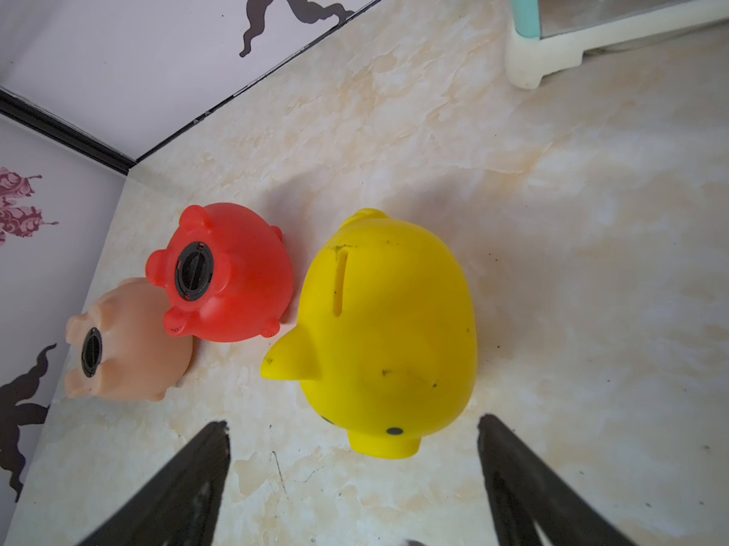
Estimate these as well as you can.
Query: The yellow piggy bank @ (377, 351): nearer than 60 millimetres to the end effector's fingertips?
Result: yes
